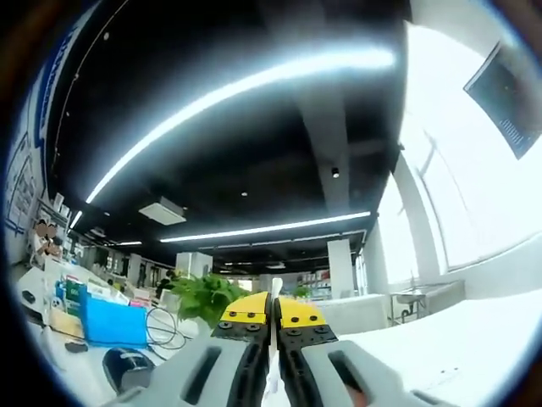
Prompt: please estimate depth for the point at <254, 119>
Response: 1.98 metres.

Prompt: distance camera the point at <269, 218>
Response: 3.93 metres.

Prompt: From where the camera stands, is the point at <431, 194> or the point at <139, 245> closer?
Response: The point at <431, 194>.

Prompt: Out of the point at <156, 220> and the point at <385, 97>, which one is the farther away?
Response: The point at <156, 220>.

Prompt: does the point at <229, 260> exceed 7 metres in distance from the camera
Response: Nope.

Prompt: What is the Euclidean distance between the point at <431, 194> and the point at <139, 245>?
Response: 7.16 metres.

